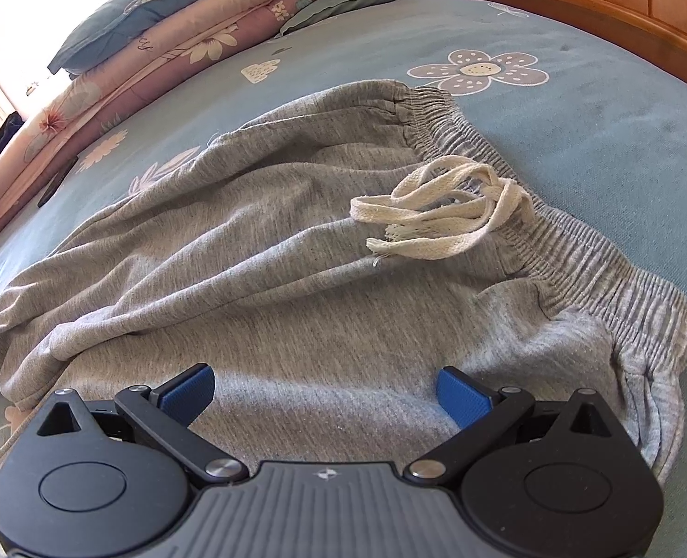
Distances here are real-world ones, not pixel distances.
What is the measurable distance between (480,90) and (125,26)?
32.63 inches

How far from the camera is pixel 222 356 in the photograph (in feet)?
0.592

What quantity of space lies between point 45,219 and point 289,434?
0.664m

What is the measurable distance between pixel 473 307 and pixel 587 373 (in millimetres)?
63

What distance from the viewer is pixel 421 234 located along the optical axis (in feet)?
0.545

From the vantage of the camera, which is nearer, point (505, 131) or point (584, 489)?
point (584, 489)

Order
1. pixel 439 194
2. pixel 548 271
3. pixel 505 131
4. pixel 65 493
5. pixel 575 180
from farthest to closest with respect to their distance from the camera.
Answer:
pixel 505 131 > pixel 575 180 > pixel 439 194 > pixel 548 271 > pixel 65 493

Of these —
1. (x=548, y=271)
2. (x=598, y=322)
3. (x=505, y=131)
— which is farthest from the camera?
(x=505, y=131)

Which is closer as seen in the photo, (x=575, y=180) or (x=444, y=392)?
(x=444, y=392)

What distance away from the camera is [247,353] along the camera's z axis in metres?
0.180

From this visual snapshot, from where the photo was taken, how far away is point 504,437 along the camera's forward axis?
0.068m

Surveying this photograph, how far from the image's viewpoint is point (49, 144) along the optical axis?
642 millimetres

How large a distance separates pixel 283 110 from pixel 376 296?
0.155 meters

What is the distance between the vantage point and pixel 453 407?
121 mm

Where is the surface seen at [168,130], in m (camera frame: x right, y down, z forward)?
(-0.279, -0.244, 0.471)

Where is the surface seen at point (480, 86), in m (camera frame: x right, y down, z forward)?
(0.140, -0.195, 0.291)

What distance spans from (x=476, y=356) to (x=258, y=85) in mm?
484

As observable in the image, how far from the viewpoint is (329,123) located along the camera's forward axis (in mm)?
228

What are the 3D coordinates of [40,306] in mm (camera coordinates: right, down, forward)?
(-317, 26, 258)

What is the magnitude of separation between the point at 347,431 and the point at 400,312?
65 millimetres

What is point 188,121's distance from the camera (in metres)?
0.459

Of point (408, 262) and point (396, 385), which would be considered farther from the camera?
point (408, 262)

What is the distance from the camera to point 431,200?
0.547ft
